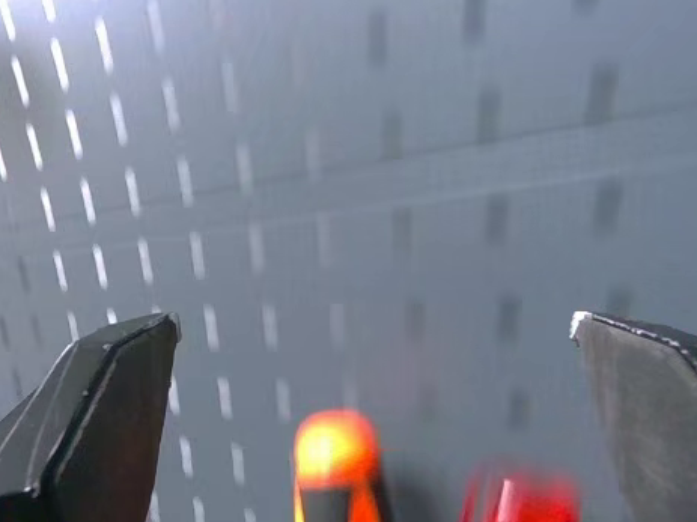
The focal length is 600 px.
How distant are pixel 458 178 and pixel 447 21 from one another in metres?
0.049

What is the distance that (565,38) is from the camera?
17.7 cm

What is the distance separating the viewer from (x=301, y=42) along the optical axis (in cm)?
20.9

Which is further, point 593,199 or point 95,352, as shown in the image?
point 593,199

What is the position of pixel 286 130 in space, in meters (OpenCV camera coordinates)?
(-0.022, -0.047, 0.216)

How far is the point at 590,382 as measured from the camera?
9.9 centimetres

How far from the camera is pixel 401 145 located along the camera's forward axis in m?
0.201

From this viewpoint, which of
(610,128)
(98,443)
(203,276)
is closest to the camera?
(98,443)

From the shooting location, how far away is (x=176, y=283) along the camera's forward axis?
244 mm

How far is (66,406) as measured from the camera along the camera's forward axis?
66 mm

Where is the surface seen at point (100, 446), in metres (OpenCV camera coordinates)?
(-0.030, 0.022, 0.069)

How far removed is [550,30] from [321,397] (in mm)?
145

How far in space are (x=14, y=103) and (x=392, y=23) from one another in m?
0.176

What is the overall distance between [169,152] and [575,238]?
15.5 cm

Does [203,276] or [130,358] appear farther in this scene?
[203,276]

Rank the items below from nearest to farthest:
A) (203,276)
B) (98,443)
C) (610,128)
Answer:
(98,443), (610,128), (203,276)

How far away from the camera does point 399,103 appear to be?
19.9 centimetres

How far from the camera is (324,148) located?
0.212 metres

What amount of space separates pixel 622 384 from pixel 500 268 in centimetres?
10.5

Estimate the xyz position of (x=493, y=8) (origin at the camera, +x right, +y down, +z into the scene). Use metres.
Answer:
(0.044, -0.077, 0.183)

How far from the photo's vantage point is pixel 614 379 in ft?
0.302
